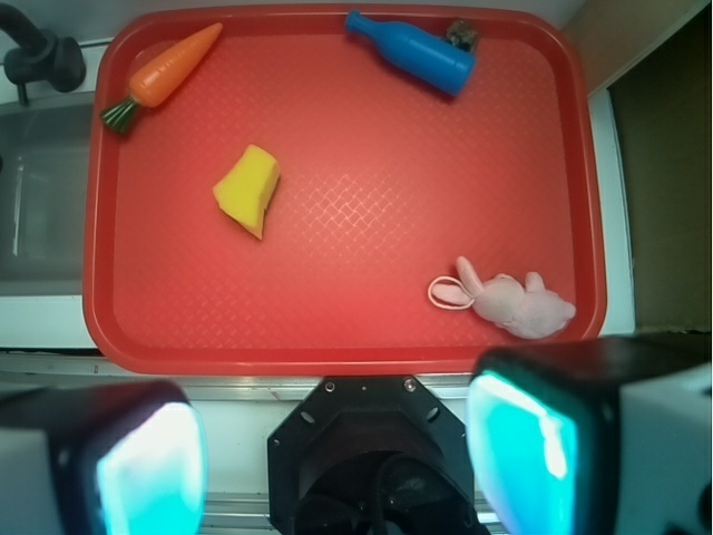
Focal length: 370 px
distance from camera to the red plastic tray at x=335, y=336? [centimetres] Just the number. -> 29.1
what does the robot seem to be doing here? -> it looks like it's getting ready to pick up objects from a red tray.
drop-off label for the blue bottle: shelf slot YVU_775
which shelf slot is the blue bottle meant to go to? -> the blue bottle should go to shelf slot YVU_775.
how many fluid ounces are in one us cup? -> 8 fluid ounces
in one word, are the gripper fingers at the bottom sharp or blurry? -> blurry
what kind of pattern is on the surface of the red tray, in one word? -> crosshatch
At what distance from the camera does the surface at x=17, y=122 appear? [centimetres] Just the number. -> 30.1
